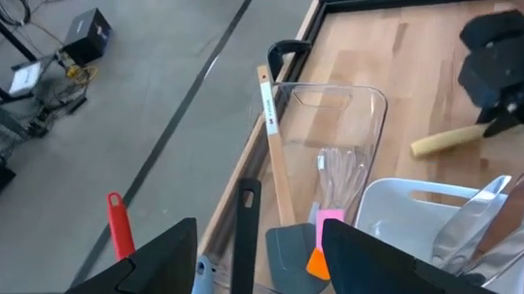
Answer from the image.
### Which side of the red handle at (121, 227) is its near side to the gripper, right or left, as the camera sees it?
right

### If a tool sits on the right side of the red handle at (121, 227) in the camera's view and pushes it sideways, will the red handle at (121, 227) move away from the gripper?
yes

